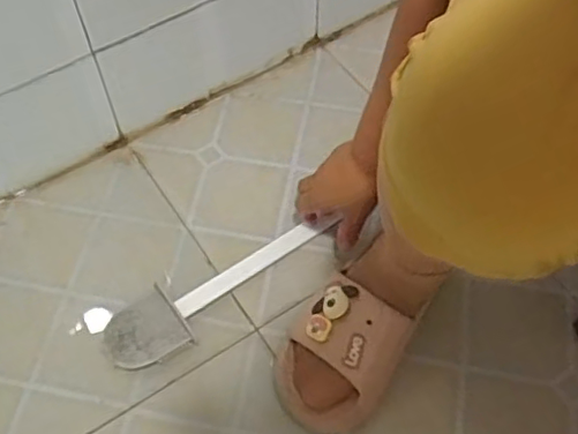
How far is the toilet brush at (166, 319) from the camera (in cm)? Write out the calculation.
Opposite edges: (121, 368), (324, 217)
Physical size parallel to the image plane: about 26.9 cm
Size in the image = sqrt((324 - 121)^2 + (368 - 217)^2) = 253 px
Focal length: about 650 px
Distance = focal length * physical size / size in the image = 650 * 26.9 / 253 = 69.1 cm
